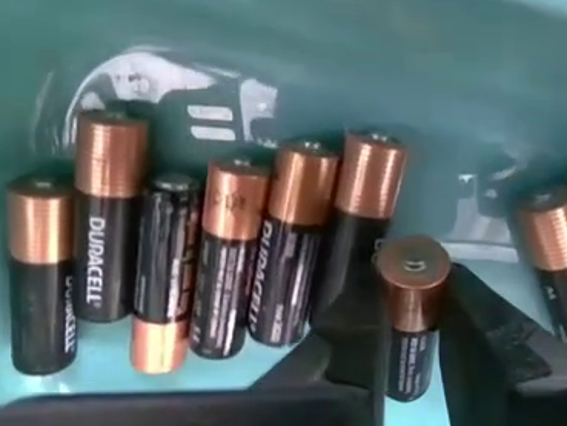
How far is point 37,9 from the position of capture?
0.111 metres

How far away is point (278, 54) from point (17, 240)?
7.2 cm

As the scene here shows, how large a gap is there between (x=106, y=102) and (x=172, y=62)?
1.8 centimetres

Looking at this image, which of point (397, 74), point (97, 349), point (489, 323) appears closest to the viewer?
point (489, 323)

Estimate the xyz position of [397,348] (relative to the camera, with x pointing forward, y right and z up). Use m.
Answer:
(0.102, 0.024, -0.028)

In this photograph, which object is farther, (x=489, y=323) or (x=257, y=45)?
(x=257, y=45)

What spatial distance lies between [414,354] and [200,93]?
7.3 cm

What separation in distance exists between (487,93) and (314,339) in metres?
0.068

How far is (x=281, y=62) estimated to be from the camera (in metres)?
0.108

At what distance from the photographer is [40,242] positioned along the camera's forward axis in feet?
0.398

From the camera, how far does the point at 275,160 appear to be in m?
0.112

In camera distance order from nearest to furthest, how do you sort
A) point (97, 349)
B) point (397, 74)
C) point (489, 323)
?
point (489, 323)
point (397, 74)
point (97, 349)

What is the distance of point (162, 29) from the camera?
0.108 meters

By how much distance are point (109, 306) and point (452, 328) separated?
0.081 metres

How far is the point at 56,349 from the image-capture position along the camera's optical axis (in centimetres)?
13.3

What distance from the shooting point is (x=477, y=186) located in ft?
0.369

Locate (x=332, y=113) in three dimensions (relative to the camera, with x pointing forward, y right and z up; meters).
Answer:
(0.111, 0.011, 0.022)

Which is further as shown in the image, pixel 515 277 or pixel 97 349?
pixel 97 349

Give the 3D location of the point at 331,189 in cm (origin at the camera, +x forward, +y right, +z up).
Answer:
(11.2, 1.1, 0.5)

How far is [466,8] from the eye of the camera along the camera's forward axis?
0.321ft

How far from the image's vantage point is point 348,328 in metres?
0.074

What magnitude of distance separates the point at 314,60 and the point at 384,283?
1.94 inches
